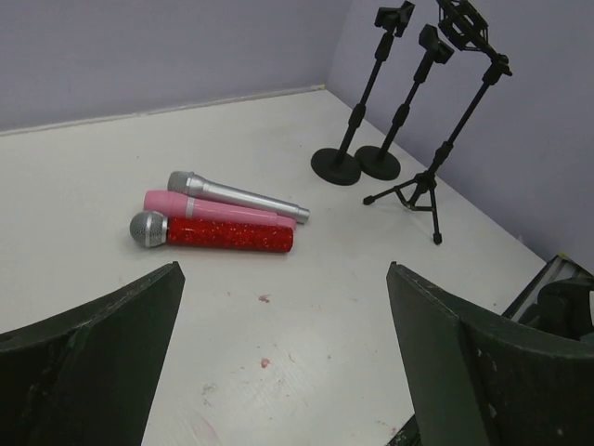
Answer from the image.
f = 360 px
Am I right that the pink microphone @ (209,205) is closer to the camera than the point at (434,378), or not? nope
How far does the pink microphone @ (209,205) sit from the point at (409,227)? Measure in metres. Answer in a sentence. The direct distance between the point at (409,227) and the pink microphone @ (209,205) works out to 0.387 m.
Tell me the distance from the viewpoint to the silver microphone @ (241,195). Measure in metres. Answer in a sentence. The range from the camera to the silver microphone @ (241,195) is 0.594 m.
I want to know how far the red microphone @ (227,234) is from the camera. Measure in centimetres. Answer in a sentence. The camera sees the red microphone @ (227,234) at a depth of 53.1 cm.
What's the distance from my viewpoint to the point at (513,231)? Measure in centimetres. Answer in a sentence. The range from the camera to the point at (513,231) is 82.7 cm.
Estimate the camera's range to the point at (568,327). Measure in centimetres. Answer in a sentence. Measured from the camera, the point at (568,327) is 48.3 cm away.
